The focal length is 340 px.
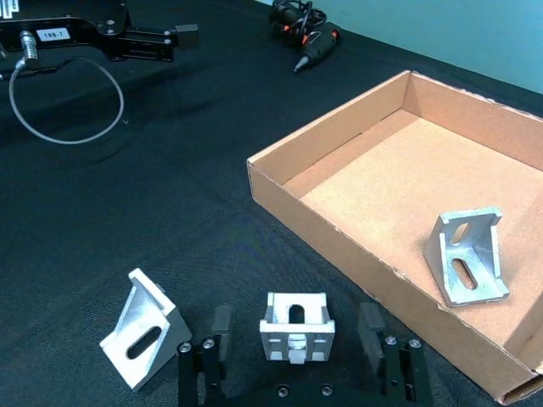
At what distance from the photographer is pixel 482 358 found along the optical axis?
0.514ft

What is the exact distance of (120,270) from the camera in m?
0.230

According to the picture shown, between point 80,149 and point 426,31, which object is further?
point 426,31

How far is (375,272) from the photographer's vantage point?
188mm

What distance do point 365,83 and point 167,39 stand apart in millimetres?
231

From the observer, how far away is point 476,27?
1.475ft

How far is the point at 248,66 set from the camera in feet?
1.432

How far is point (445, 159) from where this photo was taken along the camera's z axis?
29.0 centimetres

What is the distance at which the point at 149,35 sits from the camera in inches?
10.46

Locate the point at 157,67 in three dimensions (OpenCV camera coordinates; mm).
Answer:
(-153, -184, 447)

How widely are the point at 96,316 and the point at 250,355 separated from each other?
0.330 ft

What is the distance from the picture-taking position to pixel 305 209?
0.211 meters

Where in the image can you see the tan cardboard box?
(339, 230)

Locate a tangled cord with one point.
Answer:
(307, 25)

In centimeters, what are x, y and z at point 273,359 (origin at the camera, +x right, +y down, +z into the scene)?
(0.2, 8.6, 18.4)

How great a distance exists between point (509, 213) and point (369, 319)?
17.0 centimetres

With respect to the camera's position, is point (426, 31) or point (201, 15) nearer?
point (426, 31)

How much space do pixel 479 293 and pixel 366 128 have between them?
7.15 inches

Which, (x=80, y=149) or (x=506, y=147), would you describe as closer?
(x=506, y=147)
